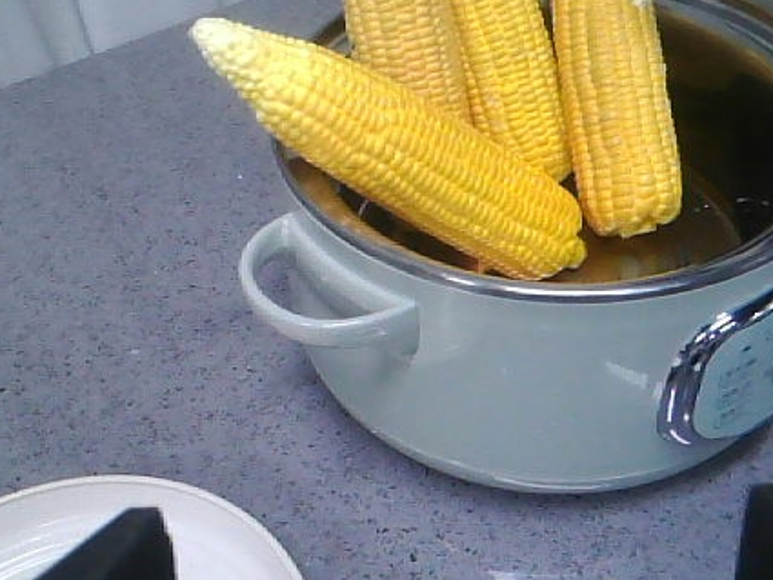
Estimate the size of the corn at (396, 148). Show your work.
Physical size ≈ 18.5 cm
Edges: (192, 29), (583, 257)
Apparent size = √((583 − 192)² + (257 − 29)²) = 453 px
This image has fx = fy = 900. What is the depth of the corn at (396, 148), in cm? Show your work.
Depth = focal length × physical size ÷ apparent size = 900 × 18.5 ÷ 453 = 36.8 cm
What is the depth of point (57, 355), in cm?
46.5
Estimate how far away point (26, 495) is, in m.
0.373
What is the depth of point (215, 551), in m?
0.366
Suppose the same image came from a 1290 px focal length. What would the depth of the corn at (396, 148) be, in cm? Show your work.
Depth = focal length × physical size ÷ apparent size = 1290 × 18.5 ÷ 453 = 52.7 cm
